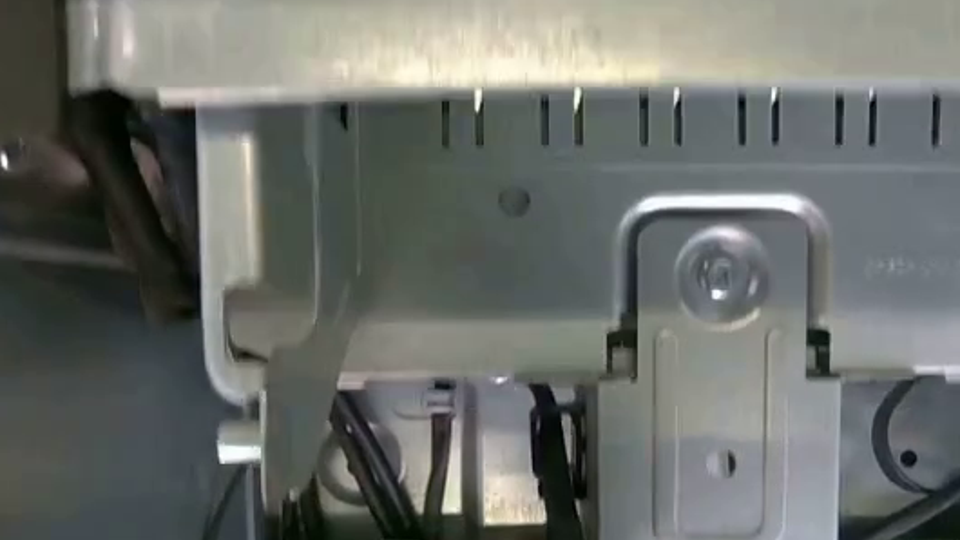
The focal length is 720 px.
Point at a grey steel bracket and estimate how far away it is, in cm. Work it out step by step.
Pixel: (721, 419)
Edge pixels: (596, 415), (837, 415)
Apparent span = 837 - 596 = 241 px
Physical span ≈ 4.8 cm
Distance = focal length * physical span / apparent span = 720 * 4.8 / 241 = 14.3 cm
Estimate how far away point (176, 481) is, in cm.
20.9
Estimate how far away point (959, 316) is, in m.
0.14
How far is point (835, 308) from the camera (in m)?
0.14
